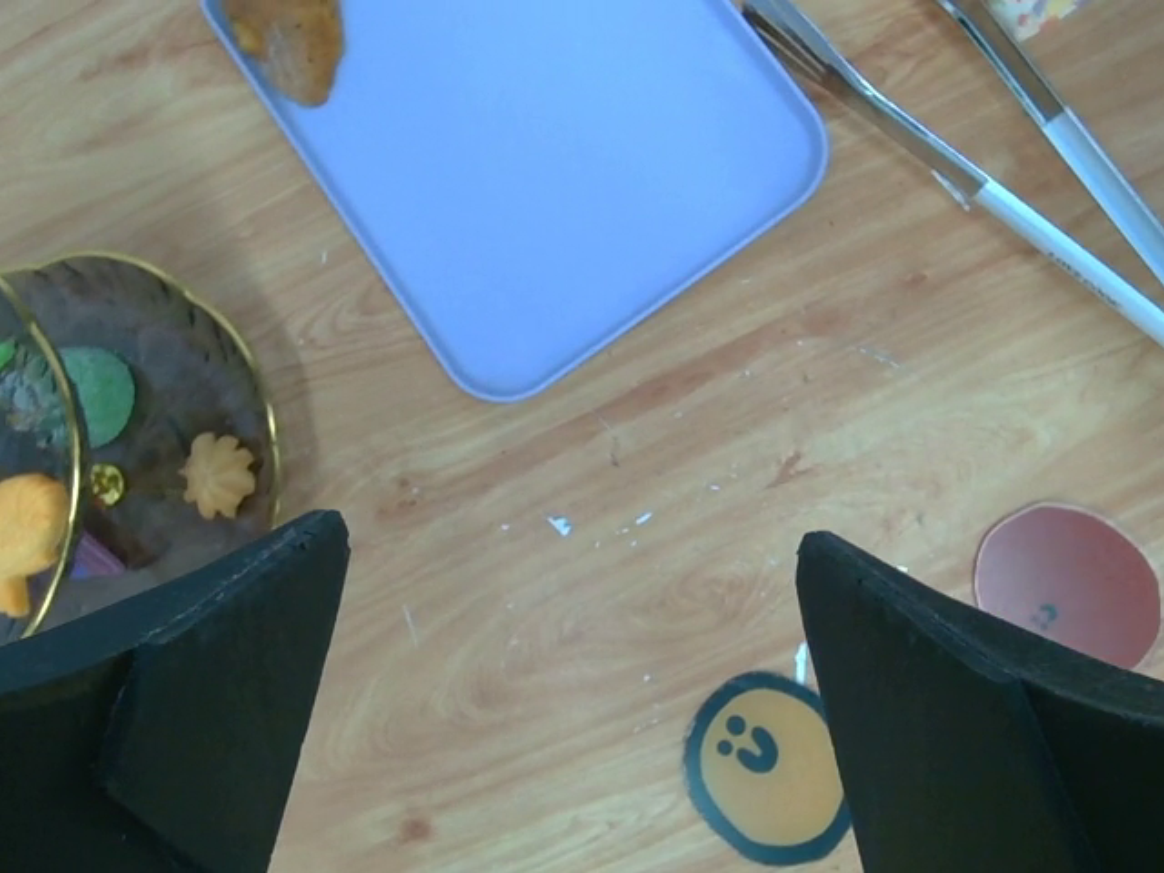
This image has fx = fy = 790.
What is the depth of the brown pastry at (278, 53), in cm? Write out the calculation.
Real size ≈ 5.3 cm
Endpoints: (244, 53), (342, 53)
Apparent size = 342 - 244 = 98 px
Depth = focal length * real size / apparent size = 790 * 5.3 / 98 = 42.7 cm
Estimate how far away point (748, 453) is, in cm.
38.7
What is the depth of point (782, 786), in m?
0.376
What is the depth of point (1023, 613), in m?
0.367
